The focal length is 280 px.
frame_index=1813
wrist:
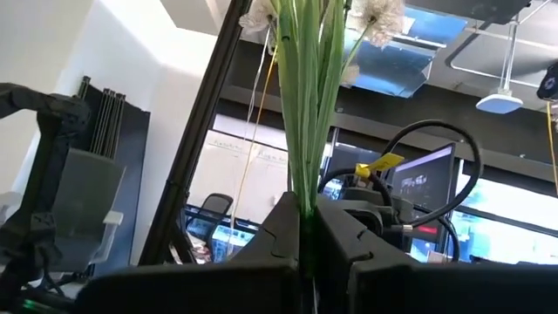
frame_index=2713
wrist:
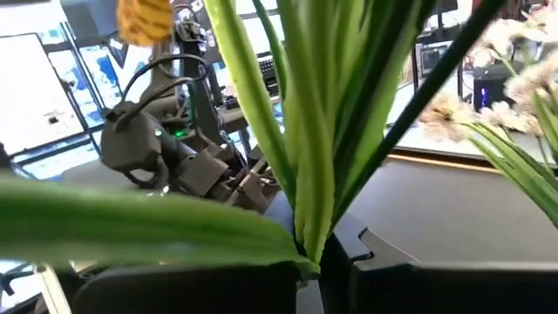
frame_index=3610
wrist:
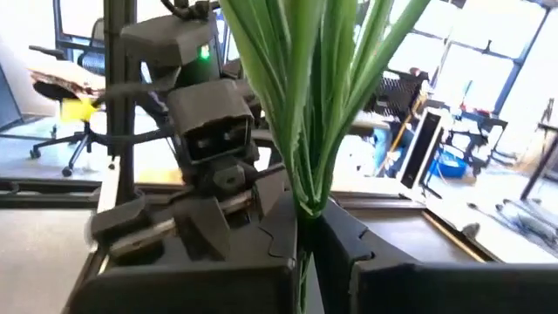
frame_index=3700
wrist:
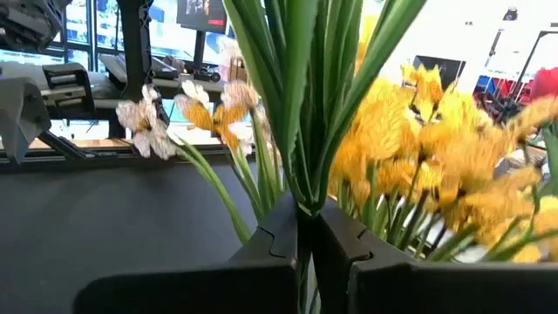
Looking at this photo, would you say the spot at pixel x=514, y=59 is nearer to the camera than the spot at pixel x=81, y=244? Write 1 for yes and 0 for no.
0

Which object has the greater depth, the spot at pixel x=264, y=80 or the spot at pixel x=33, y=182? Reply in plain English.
Depth comparison of the spot at pixel x=264, y=80 and the spot at pixel x=33, y=182: the farther is the spot at pixel x=33, y=182.

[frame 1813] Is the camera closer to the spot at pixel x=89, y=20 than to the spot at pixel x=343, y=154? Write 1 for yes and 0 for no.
1

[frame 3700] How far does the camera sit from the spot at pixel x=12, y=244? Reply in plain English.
The camera's distance to the spot at pixel x=12, y=244 comes out to 0.36 metres.

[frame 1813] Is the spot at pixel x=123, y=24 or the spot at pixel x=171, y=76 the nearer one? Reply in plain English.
When the spot at pixel x=123, y=24 and the spot at pixel x=171, y=76 are compared by distance to the camera, the closer is the spot at pixel x=123, y=24.

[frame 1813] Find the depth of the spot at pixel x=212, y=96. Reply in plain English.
The picture puts the spot at pixel x=212, y=96 at a depth of 0.61 metres.

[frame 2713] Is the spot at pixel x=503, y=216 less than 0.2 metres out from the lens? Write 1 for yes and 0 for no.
0

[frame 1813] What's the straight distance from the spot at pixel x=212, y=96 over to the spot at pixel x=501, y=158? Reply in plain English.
The actual distance between the spot at pixel x=212, y=96 and the spot at pixel x=501, y=158 is close to 3.84 metres.

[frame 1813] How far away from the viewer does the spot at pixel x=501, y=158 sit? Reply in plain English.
The picture puts the spot at pixel x=501, y=158 at a depth of 3.32 metres.

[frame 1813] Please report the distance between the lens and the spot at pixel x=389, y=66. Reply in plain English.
The spot at pixel x=389, y=66 has a depth from the camera of 2.93 metres.

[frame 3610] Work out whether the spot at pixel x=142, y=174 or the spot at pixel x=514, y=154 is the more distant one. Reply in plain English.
Comparing the spot at pixel x=514, y=154 and the spot at pixel x=142, y=174, the more distant object is the spot at pixel x=514, y=154.

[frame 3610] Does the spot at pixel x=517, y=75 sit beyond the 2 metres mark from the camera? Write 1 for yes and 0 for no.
1

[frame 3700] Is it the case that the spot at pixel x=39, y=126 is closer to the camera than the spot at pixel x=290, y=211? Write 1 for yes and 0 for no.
0

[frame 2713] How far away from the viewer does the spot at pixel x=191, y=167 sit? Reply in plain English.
From the lens, the spot at pixel x=191, y=167 is about 0.35 metres away.

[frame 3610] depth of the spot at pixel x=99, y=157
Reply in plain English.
The spot at pixel x=99, y=157 appears at a camera distance of 2.33 metres.

